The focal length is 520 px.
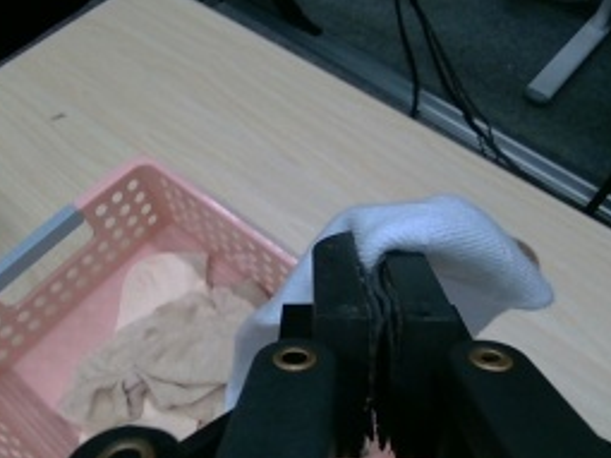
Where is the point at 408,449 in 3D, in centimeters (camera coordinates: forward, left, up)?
(7.9, -1.6, -3.4)

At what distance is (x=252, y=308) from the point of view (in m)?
0.40

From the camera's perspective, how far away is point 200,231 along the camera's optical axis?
42.4 cm

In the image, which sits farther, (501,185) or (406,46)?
(406,46)

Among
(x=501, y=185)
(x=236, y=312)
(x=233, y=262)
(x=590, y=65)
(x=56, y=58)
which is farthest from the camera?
(x=590, y=65)

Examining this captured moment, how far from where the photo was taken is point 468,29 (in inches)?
60.21

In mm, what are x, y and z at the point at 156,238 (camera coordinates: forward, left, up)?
(451, 128, -9)

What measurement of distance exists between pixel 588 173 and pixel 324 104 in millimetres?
980

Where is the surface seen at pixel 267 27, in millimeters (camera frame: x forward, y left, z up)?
(1569, 114, 598)

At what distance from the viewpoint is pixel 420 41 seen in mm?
1511

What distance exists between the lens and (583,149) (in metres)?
1.29

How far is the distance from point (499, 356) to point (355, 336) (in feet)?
0.07

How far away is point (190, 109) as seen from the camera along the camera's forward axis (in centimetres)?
53.5

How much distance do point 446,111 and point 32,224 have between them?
3.725 ft

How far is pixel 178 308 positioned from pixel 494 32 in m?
1.45

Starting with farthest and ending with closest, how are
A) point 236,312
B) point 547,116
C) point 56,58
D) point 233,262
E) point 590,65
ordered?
point 590,65
point 547,116
point 56,58
point 233,262
point 236,312

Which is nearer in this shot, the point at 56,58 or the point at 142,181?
the point at 142,181

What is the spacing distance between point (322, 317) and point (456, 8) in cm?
171.4

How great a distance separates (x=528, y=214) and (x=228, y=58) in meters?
0.35

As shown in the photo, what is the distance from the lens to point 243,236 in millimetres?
367

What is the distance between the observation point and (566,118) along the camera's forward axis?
134.1 centimetres

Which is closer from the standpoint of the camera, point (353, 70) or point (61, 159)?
point (61, 159)

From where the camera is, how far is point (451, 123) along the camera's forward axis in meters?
1.35
